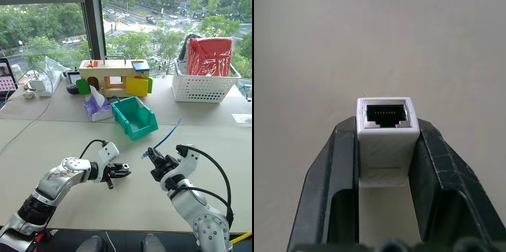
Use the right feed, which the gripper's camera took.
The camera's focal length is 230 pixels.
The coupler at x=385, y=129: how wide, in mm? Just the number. 19
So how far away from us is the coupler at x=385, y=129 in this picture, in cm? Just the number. 7.6
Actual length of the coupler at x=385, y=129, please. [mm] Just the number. 35
